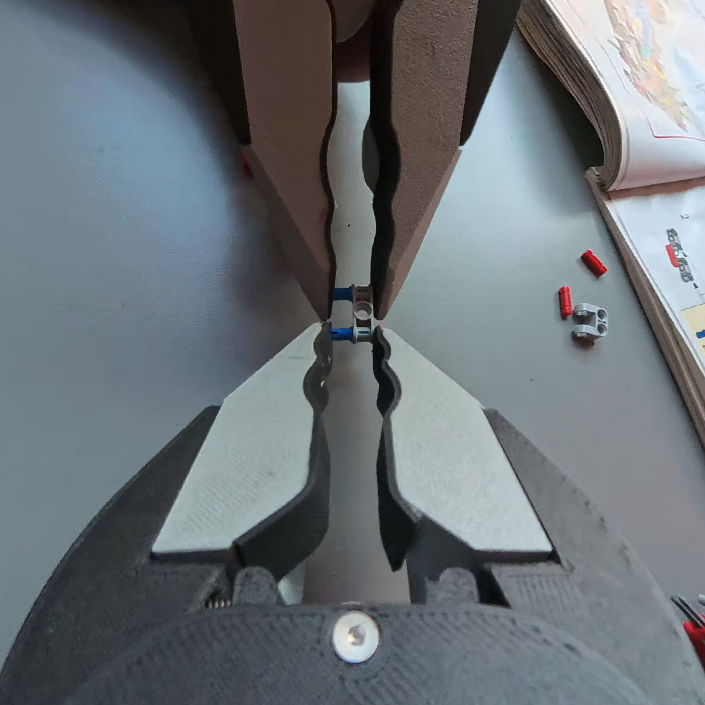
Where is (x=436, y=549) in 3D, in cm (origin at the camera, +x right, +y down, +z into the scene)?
(1.5, 3.4, 6.5)

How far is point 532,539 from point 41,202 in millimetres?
193

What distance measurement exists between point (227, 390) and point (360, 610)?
4.38 inches

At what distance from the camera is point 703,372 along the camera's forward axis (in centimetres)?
20.0

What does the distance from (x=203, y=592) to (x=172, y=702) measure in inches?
0.58

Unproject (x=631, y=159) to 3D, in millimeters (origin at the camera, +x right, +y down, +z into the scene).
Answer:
(151, -103, 214)

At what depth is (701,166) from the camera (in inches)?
9.37

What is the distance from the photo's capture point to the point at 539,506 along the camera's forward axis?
2.77 inches

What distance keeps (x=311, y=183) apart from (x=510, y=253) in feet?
0.410

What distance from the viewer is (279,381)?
10.4 centimetres

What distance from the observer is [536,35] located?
24.1cm

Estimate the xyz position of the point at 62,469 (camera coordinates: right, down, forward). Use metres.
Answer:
(-0.097, 0.039, 0.128)

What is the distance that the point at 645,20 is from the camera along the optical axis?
0.271 metres

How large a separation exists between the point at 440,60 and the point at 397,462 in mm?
113

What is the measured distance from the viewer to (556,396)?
0.187 m

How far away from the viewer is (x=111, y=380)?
14.0 cm

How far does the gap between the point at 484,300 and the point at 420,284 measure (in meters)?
0.034

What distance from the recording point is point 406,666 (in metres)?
0.045
